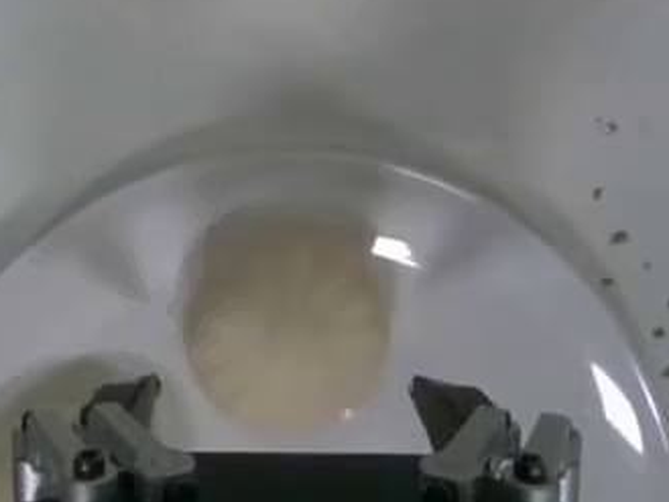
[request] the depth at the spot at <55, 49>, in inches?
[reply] 10.5 in.
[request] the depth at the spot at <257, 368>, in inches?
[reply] 10.4 in.
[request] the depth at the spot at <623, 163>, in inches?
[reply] 12.4 in.
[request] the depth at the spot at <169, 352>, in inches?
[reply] 10.5 in.
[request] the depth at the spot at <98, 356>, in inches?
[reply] 10.2 in.
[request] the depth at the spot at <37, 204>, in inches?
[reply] 10.4 in.
